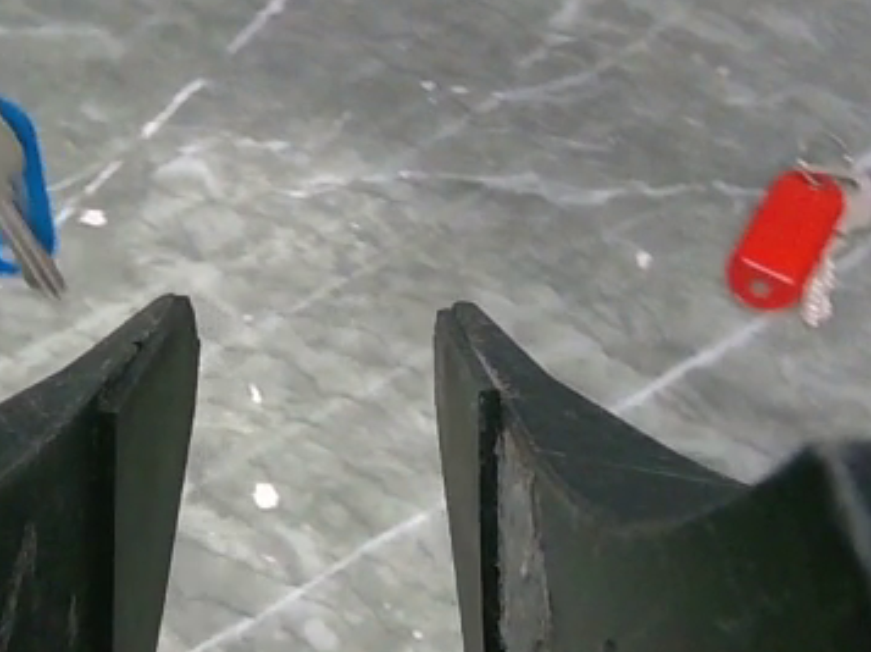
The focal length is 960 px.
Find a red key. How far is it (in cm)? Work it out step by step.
Pixel: (791, 228)
Edges: (753, 220), (821, 258)
Size in pixels = sqrt((821 - 753)^2 + (258 - 220)^2) = 78 px
Real size: about 2.1 cm
Distance = focal length * real size / size in pixels = 960 * 2.1 / 78 = 25.8 cm
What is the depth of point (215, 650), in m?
0.252
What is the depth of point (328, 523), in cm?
26.4
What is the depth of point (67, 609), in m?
0.090
